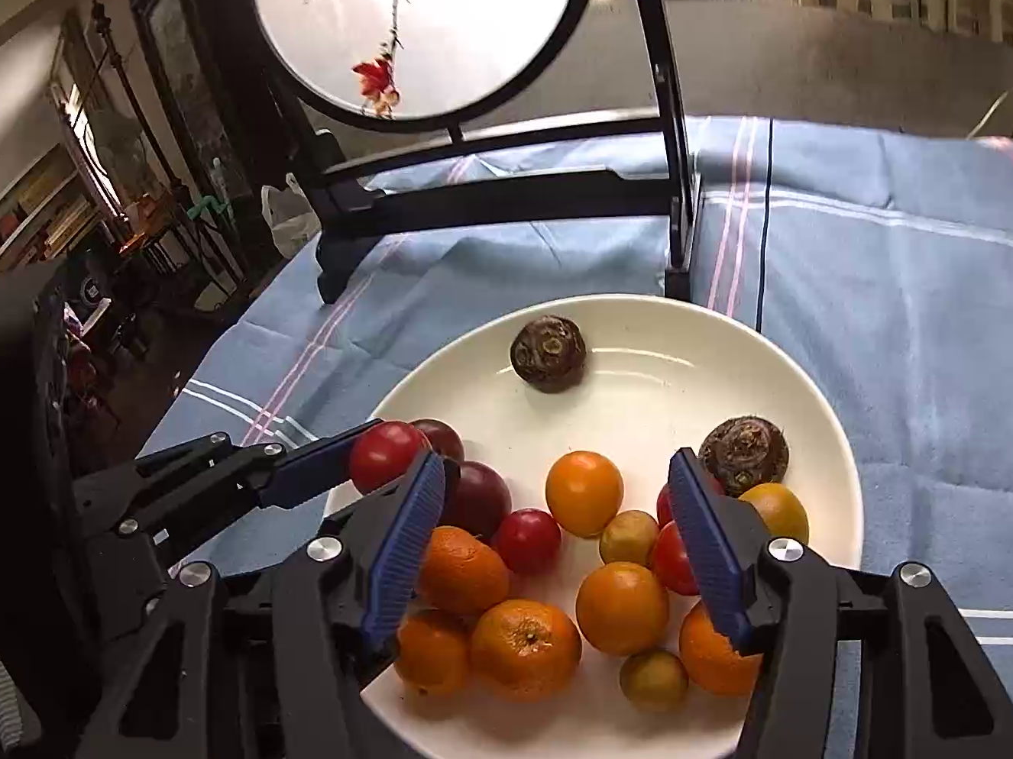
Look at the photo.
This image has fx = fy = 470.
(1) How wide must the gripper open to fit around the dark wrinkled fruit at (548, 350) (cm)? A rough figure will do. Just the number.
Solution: 4
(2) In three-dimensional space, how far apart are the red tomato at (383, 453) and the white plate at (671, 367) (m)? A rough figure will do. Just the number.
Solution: 0.16
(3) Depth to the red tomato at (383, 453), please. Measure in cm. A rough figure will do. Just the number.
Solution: 15
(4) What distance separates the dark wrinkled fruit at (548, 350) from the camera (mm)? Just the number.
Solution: 262
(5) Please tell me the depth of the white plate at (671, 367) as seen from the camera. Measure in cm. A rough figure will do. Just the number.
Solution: 25
